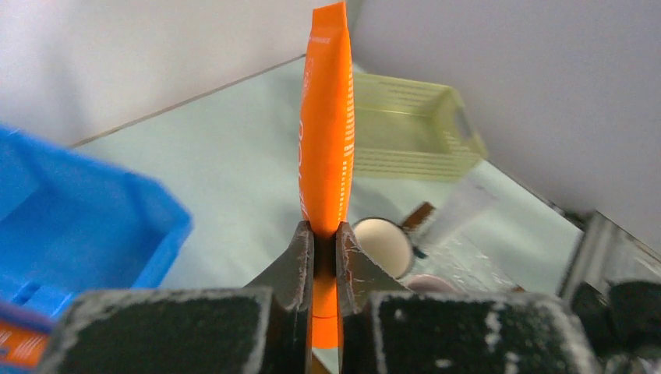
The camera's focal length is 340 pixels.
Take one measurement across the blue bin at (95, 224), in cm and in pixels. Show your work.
True size ≈ 16.9 cm
Opposite edges: (46, 315), (101, 162)
Size in pixels = √((101 - 46)² + (315 - 162)²) = 163 px
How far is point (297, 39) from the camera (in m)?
0.778
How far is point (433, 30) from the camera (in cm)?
74.5
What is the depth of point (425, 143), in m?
0.717
